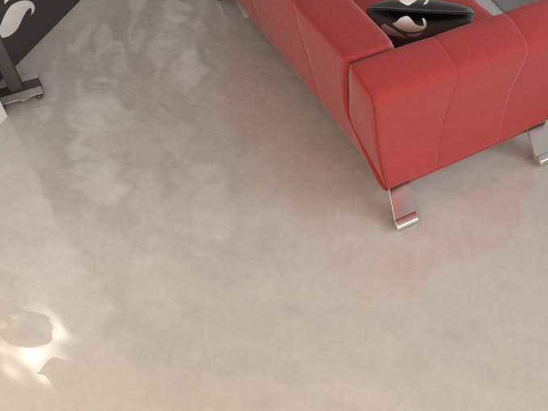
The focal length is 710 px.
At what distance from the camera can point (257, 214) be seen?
3.00 metres

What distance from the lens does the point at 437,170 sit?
116 inches

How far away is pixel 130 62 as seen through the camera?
373 centimetres

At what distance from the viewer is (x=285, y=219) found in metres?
2.97

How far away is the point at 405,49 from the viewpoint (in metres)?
2.49

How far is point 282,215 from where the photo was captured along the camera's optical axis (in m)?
2.98

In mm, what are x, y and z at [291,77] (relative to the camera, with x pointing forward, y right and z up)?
(3554, 88, 630)

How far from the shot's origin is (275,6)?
9.75ft

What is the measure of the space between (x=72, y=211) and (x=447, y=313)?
1626 mm

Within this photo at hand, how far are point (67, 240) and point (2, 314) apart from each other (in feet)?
1.32

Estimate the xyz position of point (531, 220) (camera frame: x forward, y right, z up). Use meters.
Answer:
(2.86, 1.04, -0.06)

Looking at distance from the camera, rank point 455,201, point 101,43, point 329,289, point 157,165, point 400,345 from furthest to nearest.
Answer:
1. point 101,43
2. point 157,165
3. point 455,201
4. point 329,289
5. point 400,345

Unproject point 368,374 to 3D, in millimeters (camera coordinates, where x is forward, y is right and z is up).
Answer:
(2482, 334, -595)

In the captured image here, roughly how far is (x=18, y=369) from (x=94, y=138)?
3.93 feet

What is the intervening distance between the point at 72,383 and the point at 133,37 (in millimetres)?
2020

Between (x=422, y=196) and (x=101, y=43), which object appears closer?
(x=422, y=196)

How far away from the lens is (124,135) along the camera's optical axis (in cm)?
338

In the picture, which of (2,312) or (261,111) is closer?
(2,312)

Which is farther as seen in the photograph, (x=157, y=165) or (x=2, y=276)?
(x=157, y=165)

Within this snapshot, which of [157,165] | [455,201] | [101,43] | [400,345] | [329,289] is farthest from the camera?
[101,43]

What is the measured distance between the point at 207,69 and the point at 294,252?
1250 millimetres

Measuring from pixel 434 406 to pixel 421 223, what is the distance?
800 mm

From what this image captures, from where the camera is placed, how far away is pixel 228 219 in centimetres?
300
